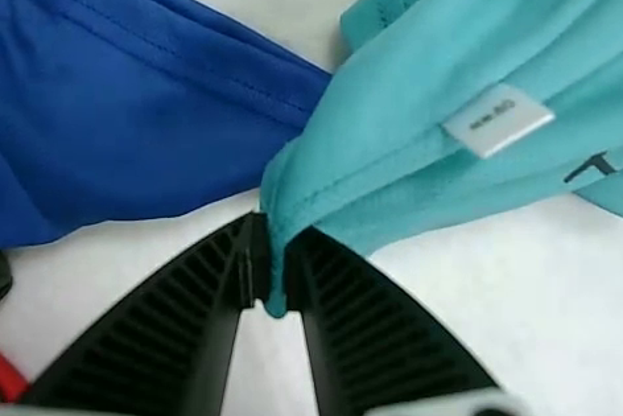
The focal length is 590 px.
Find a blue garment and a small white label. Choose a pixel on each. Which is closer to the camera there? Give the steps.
Blue garment: pixel (75, 95), depth ≈ 18.4 cm
Small white label: pixel (502, 115), depth ≈ 12.9 cm
Comparison: 12.9 < 18.4
Answer: small white label
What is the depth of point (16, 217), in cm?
18.9
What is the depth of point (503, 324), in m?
0.193
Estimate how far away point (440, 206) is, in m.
0.157
